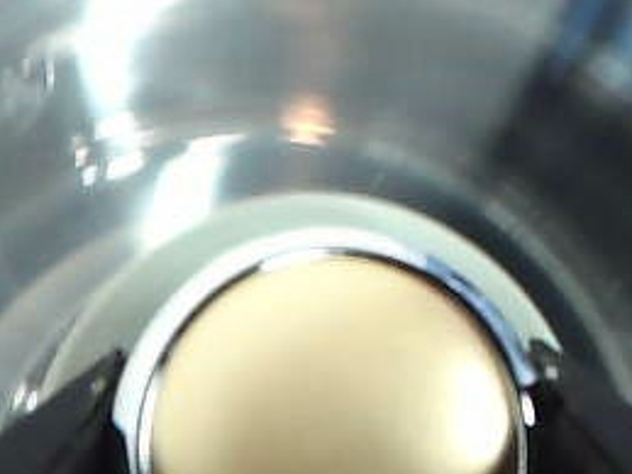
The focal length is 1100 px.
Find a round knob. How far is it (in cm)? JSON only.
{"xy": [335, 411], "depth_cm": 10.4}
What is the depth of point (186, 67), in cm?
24.3
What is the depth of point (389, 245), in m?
0.112
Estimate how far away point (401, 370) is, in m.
0.106
